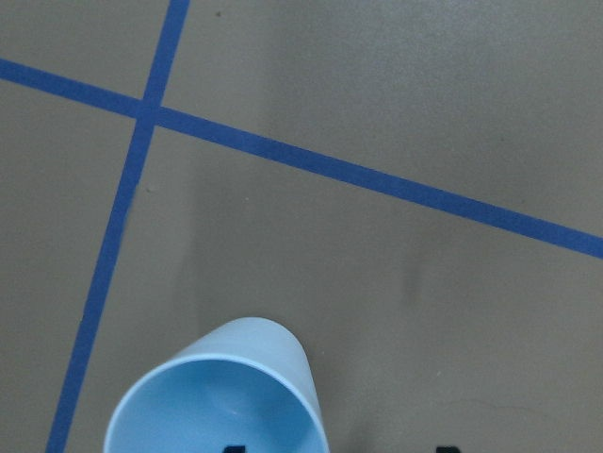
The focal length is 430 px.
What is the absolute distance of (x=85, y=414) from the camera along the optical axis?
231mm

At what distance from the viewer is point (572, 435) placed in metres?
0.221

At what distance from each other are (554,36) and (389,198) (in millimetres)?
111

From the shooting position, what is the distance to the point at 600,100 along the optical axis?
0.210m

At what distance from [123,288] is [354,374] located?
12.8 centimetres

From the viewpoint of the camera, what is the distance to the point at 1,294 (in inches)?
9.02

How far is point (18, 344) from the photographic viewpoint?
23.0 centimetres

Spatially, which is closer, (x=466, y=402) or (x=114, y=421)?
(x=114, y=421)

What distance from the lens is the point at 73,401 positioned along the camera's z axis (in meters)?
0.231

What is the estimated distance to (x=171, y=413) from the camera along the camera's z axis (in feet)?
0.622

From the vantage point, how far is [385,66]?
0.214 m

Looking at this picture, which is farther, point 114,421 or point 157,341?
point 157,341

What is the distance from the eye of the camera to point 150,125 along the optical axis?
22.1cm

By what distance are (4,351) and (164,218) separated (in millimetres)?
113

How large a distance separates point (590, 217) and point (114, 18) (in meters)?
0.257

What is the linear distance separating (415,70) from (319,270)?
0.110m

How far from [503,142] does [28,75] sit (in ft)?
0.794

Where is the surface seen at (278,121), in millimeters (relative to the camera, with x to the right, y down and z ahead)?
(-12, -52, 218)

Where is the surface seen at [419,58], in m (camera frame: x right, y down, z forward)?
(0.058, -0.082, 0.213)

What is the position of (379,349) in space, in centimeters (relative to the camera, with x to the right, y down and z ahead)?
(4.0, 6.4, 22.2)

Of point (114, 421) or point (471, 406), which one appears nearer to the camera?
point (114, 421)
